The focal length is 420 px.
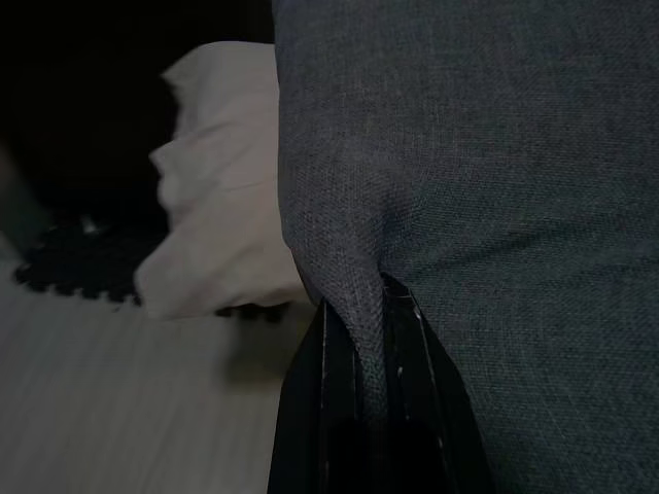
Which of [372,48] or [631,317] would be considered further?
[372,48]

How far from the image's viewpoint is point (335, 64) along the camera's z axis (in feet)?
0.45

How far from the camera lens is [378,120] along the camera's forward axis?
4.97 inches

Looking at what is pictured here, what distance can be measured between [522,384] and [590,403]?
0.046 ft

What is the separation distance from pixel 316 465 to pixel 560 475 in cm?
5.5

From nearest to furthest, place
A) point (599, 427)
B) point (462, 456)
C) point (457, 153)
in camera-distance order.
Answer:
point (462, 456) < point (599, 427) < point (457, 153)

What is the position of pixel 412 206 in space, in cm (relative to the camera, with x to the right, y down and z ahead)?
(2.2, -1.1, 11.6)

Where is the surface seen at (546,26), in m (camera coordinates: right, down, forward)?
(0.071, -0.072, 0.138)

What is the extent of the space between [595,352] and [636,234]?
4.1cm

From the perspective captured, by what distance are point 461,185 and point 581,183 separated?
3.5 cm

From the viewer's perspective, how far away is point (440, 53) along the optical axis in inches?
5.40

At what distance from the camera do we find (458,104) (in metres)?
0.13

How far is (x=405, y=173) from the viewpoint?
0.12m

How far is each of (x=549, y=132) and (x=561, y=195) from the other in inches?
0.84

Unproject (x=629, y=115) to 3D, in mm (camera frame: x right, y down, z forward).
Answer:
(92, -40, 129)

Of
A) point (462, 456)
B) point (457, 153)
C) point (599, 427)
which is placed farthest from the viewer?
point (457, 153)

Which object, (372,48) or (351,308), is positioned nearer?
(351,308)

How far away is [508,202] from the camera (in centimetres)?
11.8

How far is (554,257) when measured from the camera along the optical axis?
11.3 cm

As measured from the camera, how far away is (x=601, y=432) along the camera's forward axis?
87mm

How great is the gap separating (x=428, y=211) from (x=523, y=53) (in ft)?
0.22

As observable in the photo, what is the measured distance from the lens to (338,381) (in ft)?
0.24
